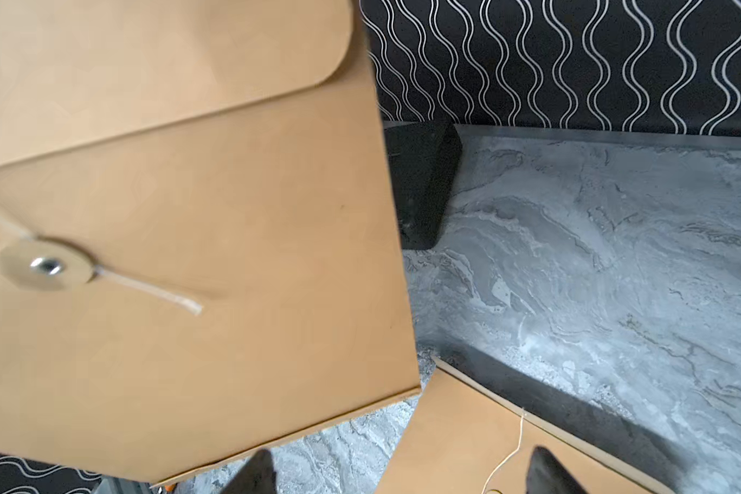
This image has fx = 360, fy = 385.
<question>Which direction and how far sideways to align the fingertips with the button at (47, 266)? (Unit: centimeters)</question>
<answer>13.2cm left</answer>
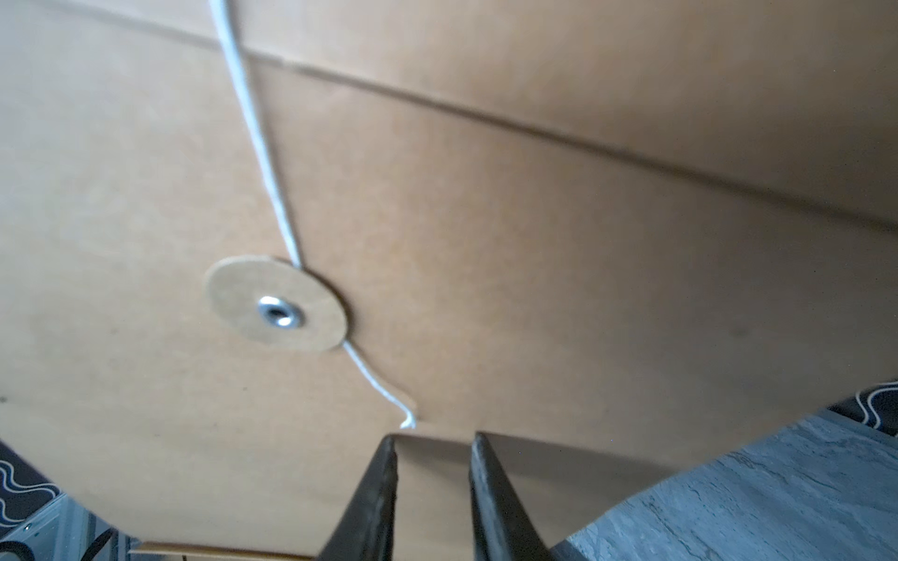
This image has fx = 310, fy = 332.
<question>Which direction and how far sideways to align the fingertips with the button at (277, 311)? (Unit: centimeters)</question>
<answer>3.4cm left</answer>
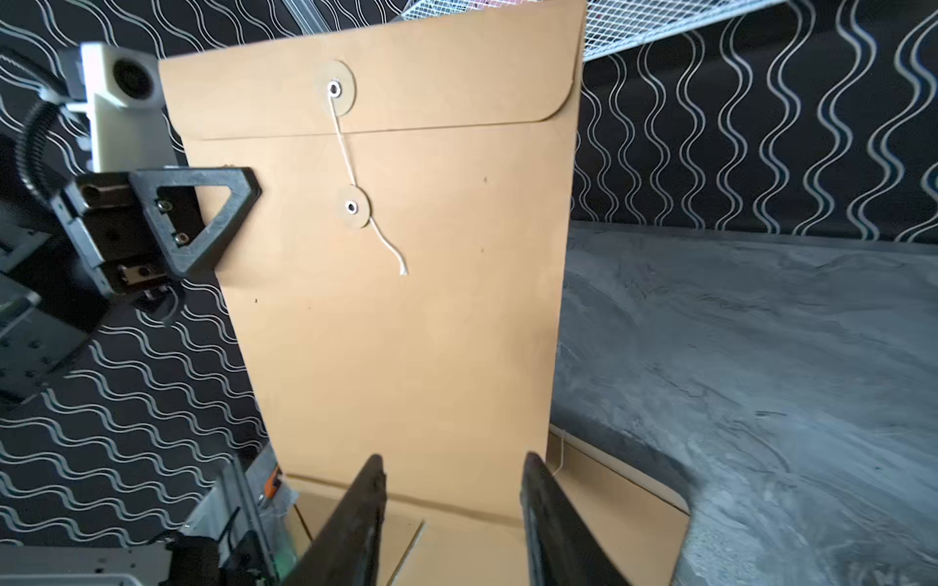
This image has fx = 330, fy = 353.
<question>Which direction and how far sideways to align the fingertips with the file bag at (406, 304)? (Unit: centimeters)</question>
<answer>3.2cm left</answer>
